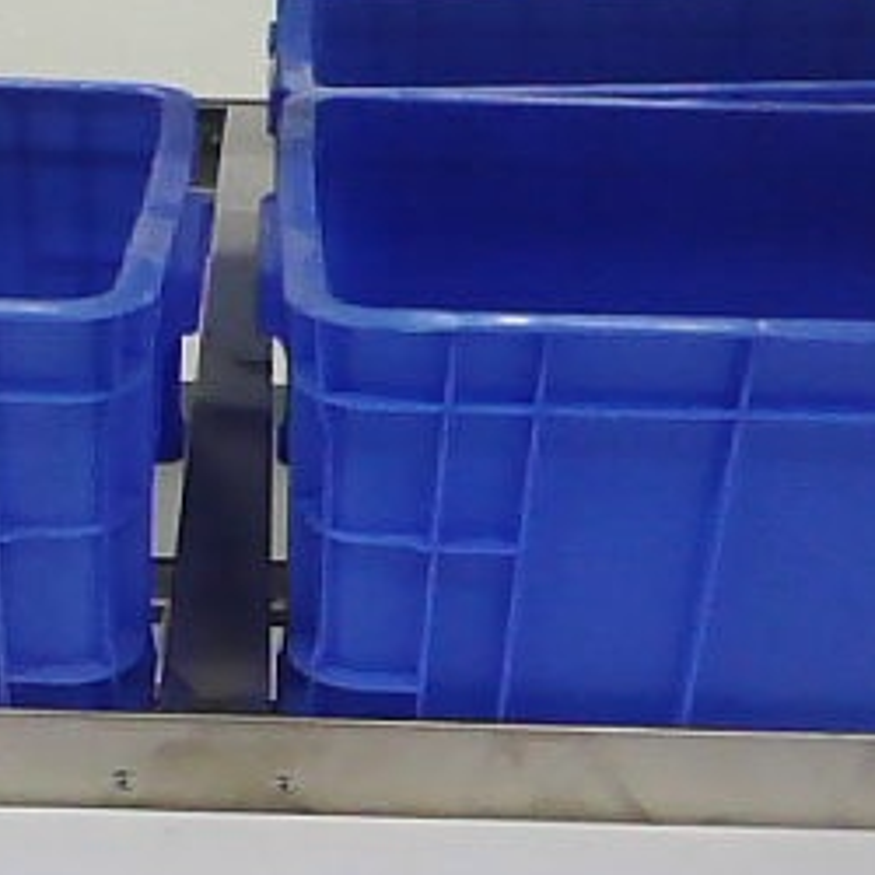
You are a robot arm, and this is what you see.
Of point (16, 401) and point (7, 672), point (7, 672) is lower.
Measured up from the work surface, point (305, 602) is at 7 cm.
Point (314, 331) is 17 cm above the work surface.
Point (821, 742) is 3 cm above the work surface.
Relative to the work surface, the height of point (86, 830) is 0 cm.
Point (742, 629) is 7 cm above the work surface.
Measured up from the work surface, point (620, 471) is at 13 cm.
